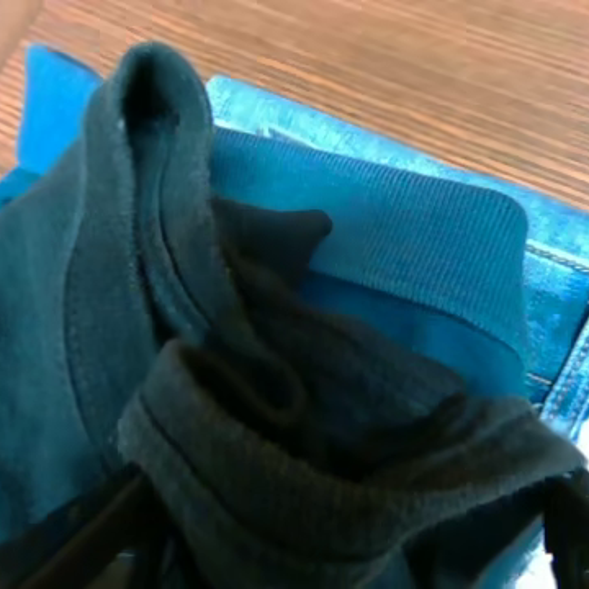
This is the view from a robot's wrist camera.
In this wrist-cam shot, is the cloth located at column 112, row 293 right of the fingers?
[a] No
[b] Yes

[a]

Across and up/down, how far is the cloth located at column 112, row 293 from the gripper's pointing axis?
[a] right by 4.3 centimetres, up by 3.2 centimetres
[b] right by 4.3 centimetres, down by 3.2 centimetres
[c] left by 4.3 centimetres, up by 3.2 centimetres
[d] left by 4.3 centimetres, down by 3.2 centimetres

[c]

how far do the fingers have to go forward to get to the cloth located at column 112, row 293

1.2 centimetres

